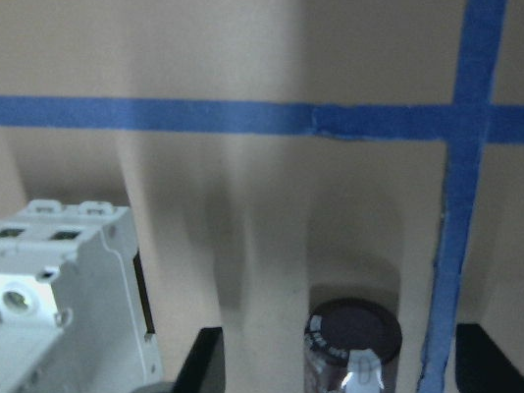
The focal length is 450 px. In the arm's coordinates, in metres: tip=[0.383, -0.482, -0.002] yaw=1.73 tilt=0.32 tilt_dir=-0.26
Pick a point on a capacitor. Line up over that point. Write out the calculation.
Capacitor: at (352, 337)
Going straight down, the gripper lands at: (337, 342)
Offset right in the image ≈ 0.005 m
Offset up in the image ≈ 0.019 m
Image right, in the arm's axes = (cos(yaw), sin(yaw)) = (cos(1.73), sin(1.73)) = (-0.159, 0.987)
Image up, in the arm's axes = (-sin(yaw), cos(yaw)) = (-0.987, -0.159)
Move = offset right × image right + offset up × image up = 0.005 × (-0.159, 0.987) + 0.019 × (-0.987, -0.159) = (-0.020, 0.002) m
New position = tip + move = (0.383, -0.482) + (-0.020, 0.002) = (0.363, -0.480) m
Length of the move = √((-0.020)² + 0.002²) = 0.02010 m
Already lined up (within 0.02 m)? 0.02010 ≥ 0.02, so no
